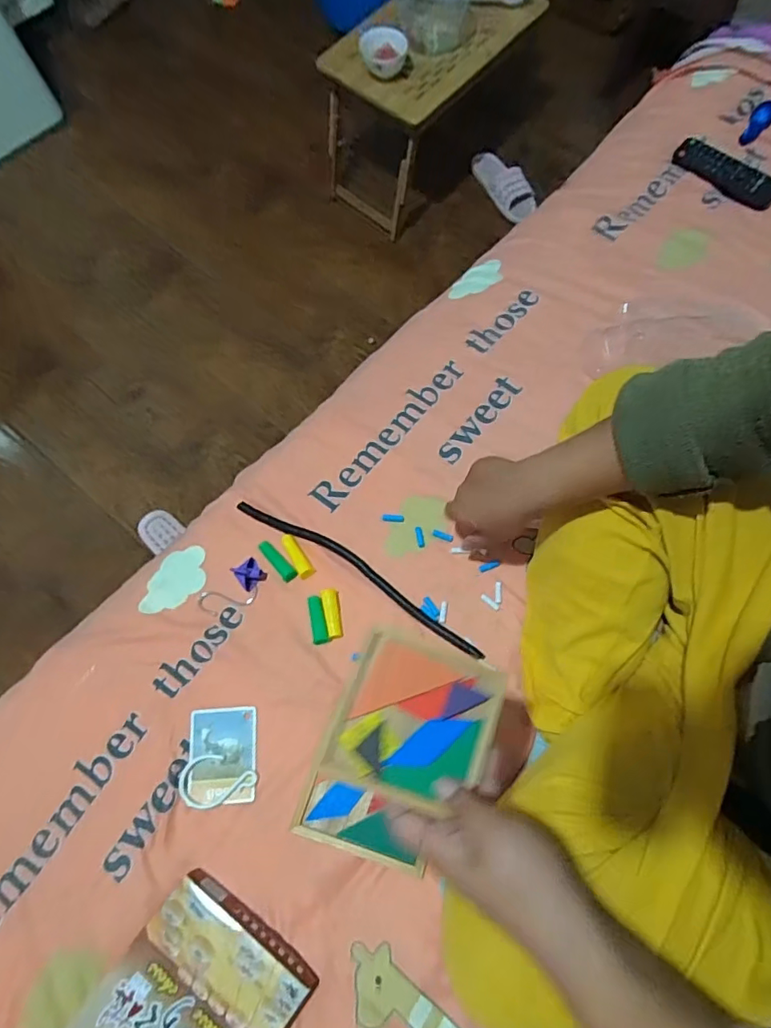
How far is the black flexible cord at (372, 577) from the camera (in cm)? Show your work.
Edge pixels: (240, 501), (484, 657)
True size ~ 34.9 cm
Apparent size = sqrt((484 - 240)**2 + (657 - 501)**2) = 290 px
Focal length ~ 510 px
Depth = focal length * true size / apparent size = 510 * 34.9 / 290 = 61.4 cm
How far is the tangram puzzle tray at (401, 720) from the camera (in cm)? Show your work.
Edge pixels: (448, 647), (397, 800)
True size ~ 11.1 cm
Apparent size = sqrt((448 - 397)**2 + (800 - 647)**2) = 161 px
Depth = focal length * true size / apparent size = 510 * 11.1 / 161 = 35.2 cm
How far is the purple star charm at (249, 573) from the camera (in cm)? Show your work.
Edge pixels: (232, 567), (253, 592)
True size ~ 3.8 cm
Apparent size = sqrt((253 - 232)**2 + (592 - 567)**2) = 33 px
Depth = focal length * true size / apparent size = 510 * 3.8 / 33 = 58.7 cm
